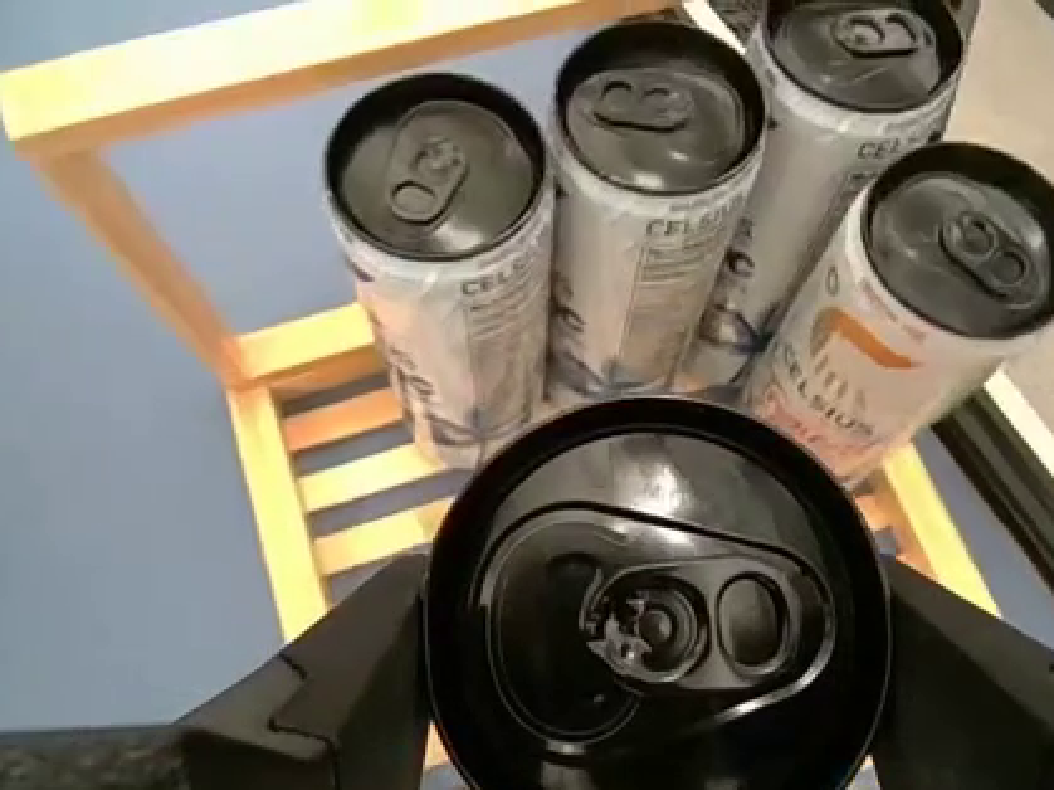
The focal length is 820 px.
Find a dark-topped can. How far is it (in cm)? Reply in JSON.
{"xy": [947, 275], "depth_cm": 19.3}
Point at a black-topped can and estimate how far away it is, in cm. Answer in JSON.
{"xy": [438, 179], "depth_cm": 19.6}
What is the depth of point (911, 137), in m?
0.21
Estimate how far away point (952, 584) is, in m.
0.31
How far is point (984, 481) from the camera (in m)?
0.34
